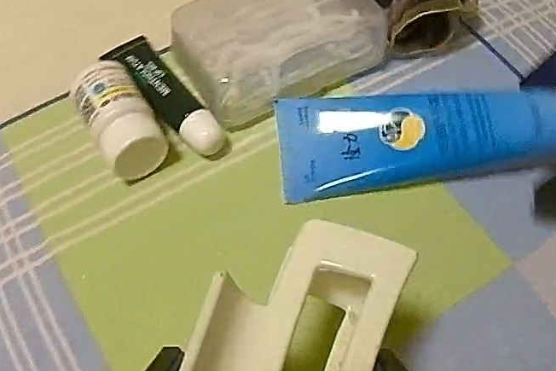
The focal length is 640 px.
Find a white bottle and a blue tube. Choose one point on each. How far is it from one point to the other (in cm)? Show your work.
White bottle: pixel (110, 103), depth ≈ 24.2 cm
Blue tube: pixel (361, 142), depth ≈ 24.3 cm
Gap in the image plane ≈ 9.9 cm
Depth gap = 24.3 − 24.2 = 0.1 cm
Straight-line distance = √(gap in the image plane² + depth gap²) = √(9.9² + 0.1²) = 9.9 cm
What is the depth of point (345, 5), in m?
0.273
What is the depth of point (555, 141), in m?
0.238
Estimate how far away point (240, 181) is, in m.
0.252
